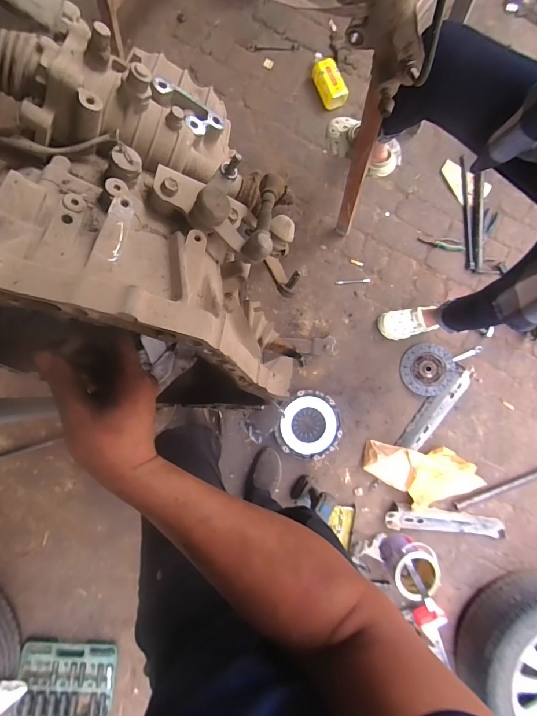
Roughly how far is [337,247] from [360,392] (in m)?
0.566

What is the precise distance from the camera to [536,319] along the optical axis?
1.785ft

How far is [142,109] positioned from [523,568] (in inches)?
75.14

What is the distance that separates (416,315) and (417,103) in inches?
28.25

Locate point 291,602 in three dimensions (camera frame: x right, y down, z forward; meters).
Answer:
(0.020, 0.211, 0.305)

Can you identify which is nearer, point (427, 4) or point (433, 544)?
point (427, 4)

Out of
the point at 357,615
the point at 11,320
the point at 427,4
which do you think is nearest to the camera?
the point at 357,615

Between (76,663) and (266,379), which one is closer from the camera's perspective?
(266,379)

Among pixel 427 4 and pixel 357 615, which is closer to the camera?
pixel 357 615

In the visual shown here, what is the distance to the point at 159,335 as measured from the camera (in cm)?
27.0

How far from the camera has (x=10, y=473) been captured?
128.8 centimetres

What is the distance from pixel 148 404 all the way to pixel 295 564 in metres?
0.197

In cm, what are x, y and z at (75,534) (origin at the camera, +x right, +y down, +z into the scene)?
(-69.9, 64.0, 128.5)

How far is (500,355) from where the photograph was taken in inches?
54.58

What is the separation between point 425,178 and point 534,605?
164.7cm

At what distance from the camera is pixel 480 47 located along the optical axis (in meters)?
0.568

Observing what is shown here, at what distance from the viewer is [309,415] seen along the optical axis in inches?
53.46

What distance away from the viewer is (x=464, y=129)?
636 mm

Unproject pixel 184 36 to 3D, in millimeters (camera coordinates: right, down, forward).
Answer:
(-319, -1230, 1355)

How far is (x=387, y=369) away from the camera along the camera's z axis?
54.32 inches

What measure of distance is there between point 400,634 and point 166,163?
1.548 ft

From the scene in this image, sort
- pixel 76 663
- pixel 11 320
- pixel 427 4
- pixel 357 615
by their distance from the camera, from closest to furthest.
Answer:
pixel 357 615
pixel 11 320
pixel 427 4
pixel 76 663

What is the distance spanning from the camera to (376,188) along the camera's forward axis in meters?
1.360
